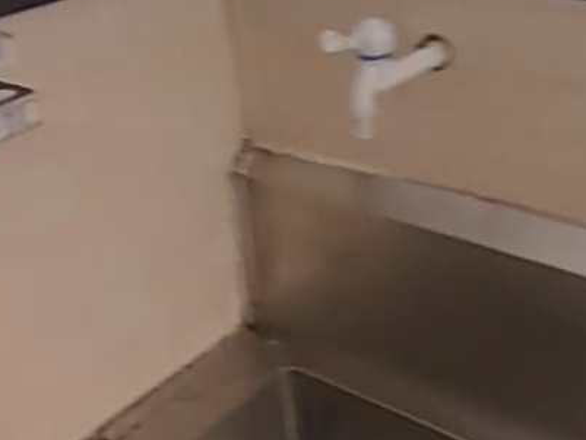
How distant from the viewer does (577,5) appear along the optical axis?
2.091 feet

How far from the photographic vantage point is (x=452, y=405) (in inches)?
36.06

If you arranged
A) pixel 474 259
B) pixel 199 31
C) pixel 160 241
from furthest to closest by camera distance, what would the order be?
pixel 160 241, pixel 199 31, pixel 474 259

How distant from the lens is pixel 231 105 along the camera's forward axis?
957mm

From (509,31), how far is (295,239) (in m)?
0.393

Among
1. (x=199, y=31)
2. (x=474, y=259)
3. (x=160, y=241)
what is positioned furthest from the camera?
(x=160, y=241)

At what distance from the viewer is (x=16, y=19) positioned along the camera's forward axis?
771mm

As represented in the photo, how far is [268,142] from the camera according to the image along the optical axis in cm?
97.2

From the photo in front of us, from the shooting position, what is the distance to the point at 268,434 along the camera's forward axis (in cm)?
102.3

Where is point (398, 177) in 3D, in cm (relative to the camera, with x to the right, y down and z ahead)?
(10.9, -4.4, 86.2)

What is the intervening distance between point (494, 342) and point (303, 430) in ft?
0.969

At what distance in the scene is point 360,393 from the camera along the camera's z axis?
3.240ft

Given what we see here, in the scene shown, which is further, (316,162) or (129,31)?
(316,162)

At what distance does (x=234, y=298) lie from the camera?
1038mm

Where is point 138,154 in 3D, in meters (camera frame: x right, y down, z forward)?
(-0.170, -0.074, 0.953)

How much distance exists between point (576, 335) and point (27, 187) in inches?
24.19

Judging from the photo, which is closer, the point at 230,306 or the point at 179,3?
the point at 179,3

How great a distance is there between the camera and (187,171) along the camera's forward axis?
0.978 metres

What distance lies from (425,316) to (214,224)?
0.281m

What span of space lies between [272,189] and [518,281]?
1.093ft

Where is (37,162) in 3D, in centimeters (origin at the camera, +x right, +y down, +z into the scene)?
(-27.5, -6.3, 94.3)

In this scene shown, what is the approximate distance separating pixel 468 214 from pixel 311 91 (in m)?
0.224
